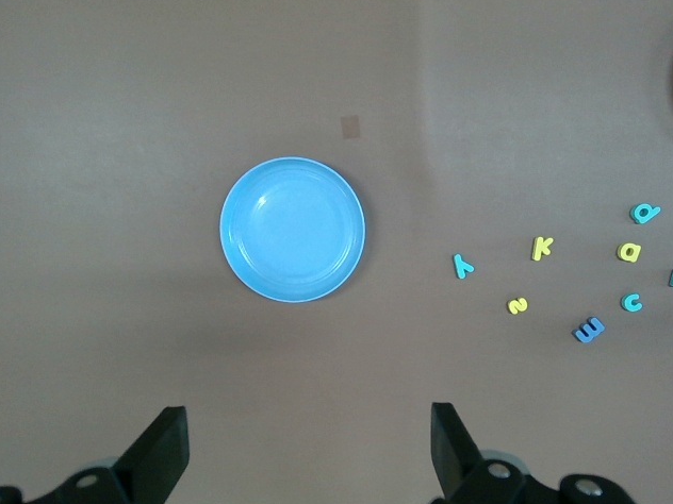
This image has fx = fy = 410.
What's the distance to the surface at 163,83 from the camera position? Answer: 568 mm
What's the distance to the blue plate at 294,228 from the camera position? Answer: 579 mm
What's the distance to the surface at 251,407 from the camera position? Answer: 623 mm
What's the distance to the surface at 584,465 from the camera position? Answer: 608 mm
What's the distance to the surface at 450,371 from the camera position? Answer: 600 mm
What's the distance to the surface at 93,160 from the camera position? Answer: 587 mm
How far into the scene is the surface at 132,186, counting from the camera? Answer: 589 mm
